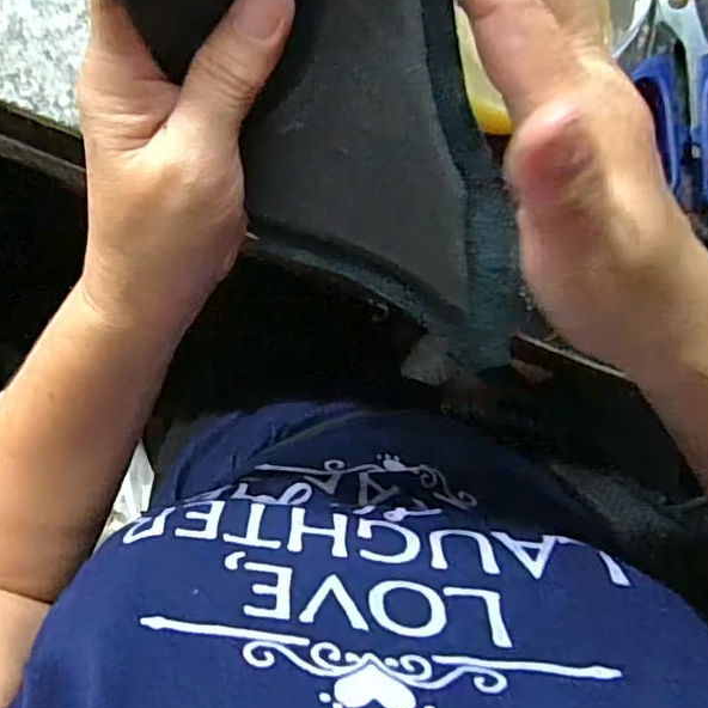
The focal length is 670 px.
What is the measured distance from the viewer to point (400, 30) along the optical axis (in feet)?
0.62

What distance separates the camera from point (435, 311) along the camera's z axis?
0.768 feet

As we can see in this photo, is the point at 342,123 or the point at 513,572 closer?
the point at 342,123

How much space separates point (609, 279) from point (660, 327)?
31 millimetres

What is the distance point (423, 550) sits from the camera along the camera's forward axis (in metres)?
0.27

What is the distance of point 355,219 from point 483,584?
140mm

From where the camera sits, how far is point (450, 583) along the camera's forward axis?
257 millimetres

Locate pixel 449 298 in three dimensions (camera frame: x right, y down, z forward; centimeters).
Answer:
(2.9, -1.9, 23.0)

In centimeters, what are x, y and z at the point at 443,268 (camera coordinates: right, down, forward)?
(2.6, -2.9, 22.5)

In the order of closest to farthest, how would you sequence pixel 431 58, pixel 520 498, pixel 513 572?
1. pixel 431 58
2. pixel 513 572
3. pixel 520 498

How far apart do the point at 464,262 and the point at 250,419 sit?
0.943ft

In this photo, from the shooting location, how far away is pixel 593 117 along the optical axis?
187 mm

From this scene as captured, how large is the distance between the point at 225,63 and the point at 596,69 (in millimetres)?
101

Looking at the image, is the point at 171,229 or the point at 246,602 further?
the point at 246,602

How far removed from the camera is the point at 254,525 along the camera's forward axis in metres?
0.27

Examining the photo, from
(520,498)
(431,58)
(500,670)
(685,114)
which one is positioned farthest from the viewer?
(520,498)

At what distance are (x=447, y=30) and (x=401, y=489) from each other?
8.54 inches

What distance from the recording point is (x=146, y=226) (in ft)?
0.64

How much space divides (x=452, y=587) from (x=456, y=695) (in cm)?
4.5

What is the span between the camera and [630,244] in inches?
7.41

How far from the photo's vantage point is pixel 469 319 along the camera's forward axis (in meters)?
0.23

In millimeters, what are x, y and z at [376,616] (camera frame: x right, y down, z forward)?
(5, 88, 238)

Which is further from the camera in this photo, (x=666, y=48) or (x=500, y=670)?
(x=666, y=48)
